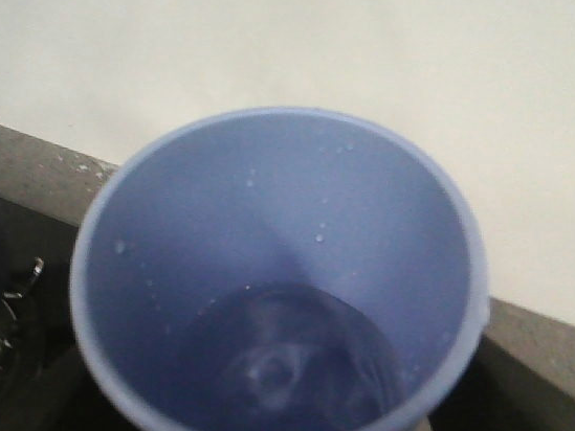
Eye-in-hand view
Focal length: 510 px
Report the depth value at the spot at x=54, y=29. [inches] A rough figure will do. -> 17in or so.
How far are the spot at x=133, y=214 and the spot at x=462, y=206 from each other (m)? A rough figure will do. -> Close to 0.08m.
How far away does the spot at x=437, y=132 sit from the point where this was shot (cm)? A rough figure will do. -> I'd estimate 37cm.
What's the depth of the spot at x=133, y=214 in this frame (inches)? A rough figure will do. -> Approximately 5in.
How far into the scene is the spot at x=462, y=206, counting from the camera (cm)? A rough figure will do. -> Depth: 11cm.
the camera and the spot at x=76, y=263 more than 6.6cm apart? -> Yes
